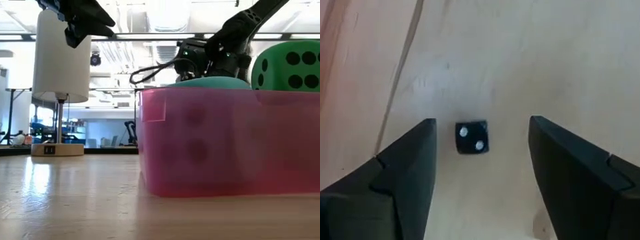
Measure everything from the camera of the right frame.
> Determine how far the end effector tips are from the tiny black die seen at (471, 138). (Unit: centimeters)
1.7 cm
